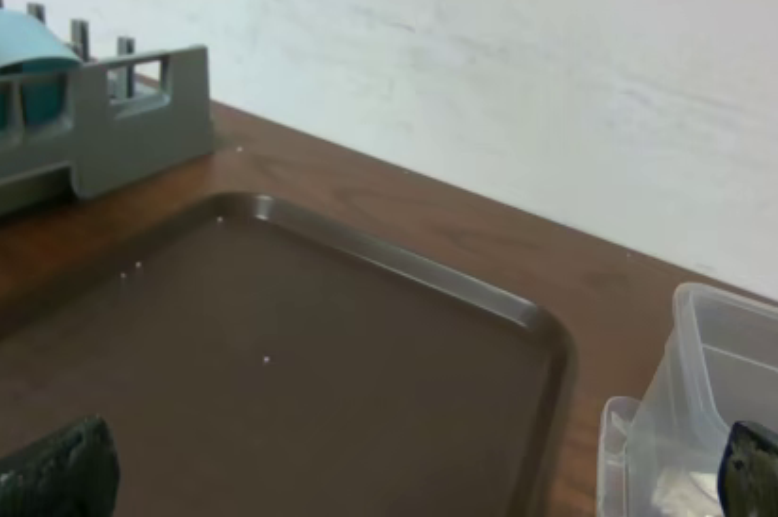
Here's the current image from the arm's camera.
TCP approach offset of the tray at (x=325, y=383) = 21.1 centimetres
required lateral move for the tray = Left
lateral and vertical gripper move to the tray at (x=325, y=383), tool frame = Left: 4.9 centimetres / down: 14.1 centimetres
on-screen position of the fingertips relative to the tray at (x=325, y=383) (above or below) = Below
